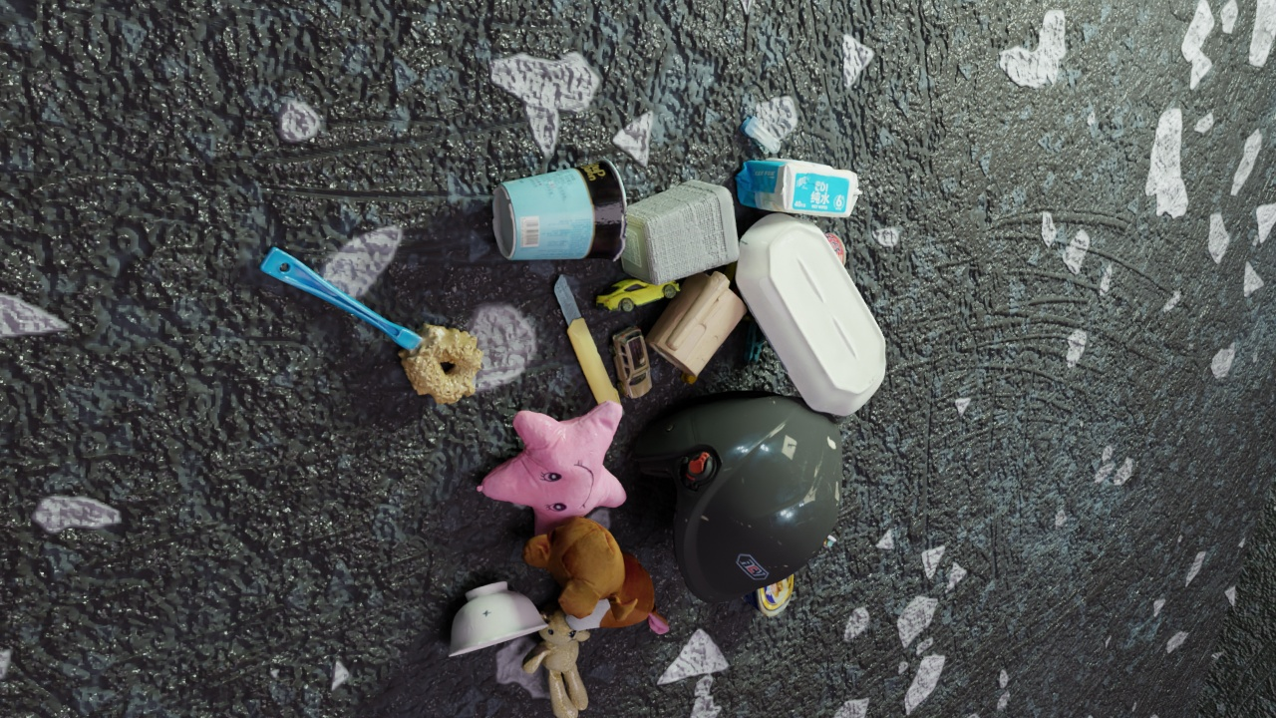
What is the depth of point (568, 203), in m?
0.903
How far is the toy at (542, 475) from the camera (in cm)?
106.2
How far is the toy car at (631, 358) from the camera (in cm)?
110.4
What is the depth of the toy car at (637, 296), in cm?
107.1
